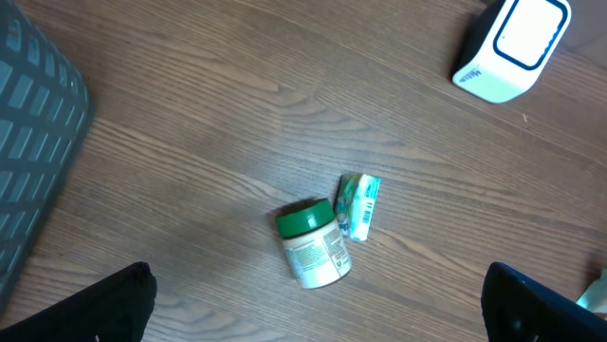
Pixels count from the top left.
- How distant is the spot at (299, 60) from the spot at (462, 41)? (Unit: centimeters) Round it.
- About 25 cm.
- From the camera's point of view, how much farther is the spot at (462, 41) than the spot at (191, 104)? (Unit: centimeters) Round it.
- About 8 cm.
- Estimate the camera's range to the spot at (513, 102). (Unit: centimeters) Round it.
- About 46 cm.
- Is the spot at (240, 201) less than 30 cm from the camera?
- No.
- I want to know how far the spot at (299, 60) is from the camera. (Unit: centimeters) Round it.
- About 41 cm.
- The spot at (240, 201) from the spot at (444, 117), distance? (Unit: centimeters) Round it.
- About 31 cm.
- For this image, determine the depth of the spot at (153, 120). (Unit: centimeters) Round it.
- About 37 cm.
